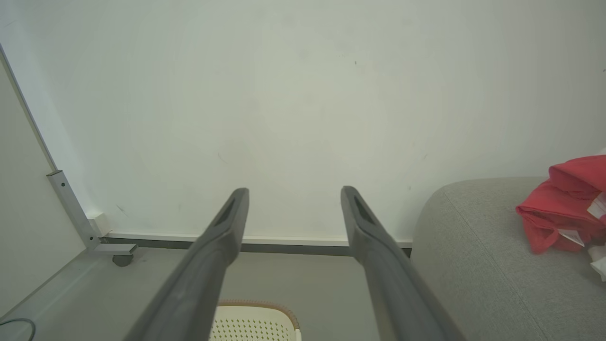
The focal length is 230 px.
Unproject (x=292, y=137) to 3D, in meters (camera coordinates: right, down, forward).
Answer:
(-0.030, -0.140, 0.627)

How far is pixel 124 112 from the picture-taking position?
67.2 cm

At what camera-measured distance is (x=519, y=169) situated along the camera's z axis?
22.36 inches

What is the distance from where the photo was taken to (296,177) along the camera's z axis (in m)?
0.675

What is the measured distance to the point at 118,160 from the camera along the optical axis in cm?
74.6

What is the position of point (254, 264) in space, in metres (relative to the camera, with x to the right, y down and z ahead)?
(-0.164, 0.253, 0.771)

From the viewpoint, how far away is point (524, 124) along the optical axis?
0.524 metres

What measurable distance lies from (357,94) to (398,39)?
0.140 m

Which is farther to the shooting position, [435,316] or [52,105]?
[52,105]

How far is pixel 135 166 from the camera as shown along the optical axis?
29.38 inches

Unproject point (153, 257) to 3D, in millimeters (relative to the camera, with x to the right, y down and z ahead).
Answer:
(-552, 252, 838)

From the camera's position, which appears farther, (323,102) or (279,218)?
(279,218)

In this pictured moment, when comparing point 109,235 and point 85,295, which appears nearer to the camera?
point 85,295

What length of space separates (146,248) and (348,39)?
981mm

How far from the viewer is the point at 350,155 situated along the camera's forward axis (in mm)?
623

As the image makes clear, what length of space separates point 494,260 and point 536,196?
101mm

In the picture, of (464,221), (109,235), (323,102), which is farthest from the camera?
(109,235)

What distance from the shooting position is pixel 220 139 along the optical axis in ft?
2.171

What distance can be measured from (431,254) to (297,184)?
38.3 centimetres

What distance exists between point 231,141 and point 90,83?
0.456m

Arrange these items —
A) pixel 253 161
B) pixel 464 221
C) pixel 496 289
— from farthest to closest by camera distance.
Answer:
pixel 253 161
pixel 464 221
pixel 496 289

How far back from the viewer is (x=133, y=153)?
72.7cm

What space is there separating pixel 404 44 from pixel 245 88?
0.389 m
